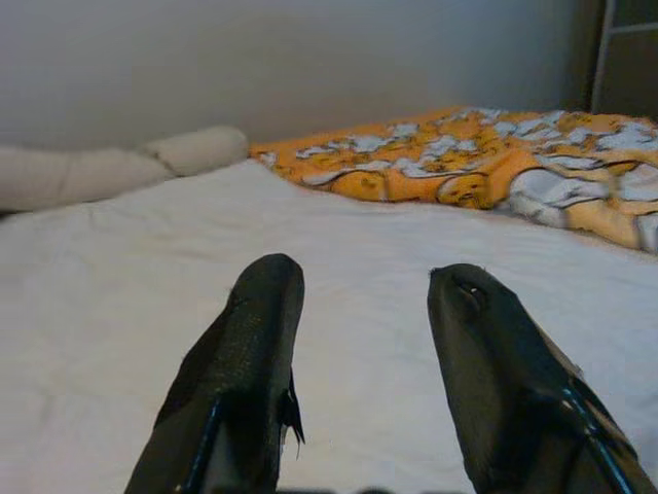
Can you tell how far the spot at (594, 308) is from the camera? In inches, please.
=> about 18.5in
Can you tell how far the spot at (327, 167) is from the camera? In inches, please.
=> about 42.4in
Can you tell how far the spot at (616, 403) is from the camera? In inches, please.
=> about 14.6in
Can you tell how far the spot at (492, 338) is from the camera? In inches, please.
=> about 2.8in
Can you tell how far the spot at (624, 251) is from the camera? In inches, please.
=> about 22.0in
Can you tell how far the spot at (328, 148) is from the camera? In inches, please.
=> about 48.3in
